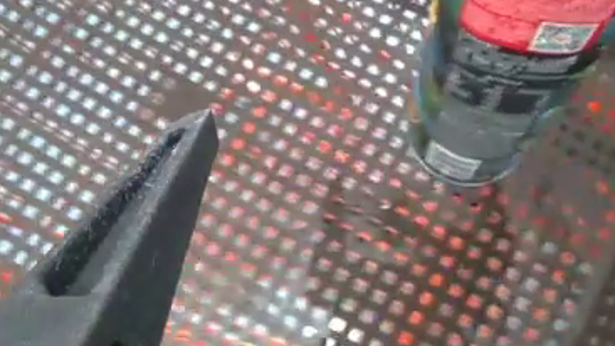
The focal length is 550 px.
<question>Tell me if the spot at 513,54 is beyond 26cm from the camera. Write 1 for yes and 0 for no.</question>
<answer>0</answer>
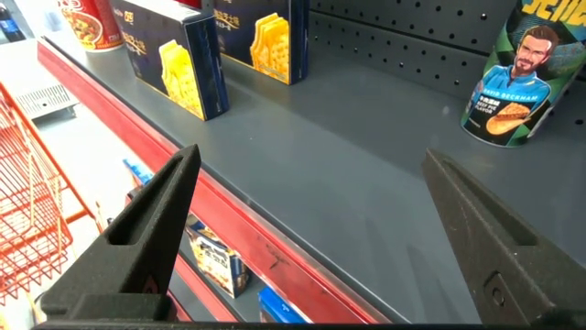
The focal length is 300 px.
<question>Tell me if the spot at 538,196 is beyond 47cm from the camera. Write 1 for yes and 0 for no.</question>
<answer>0</answer>
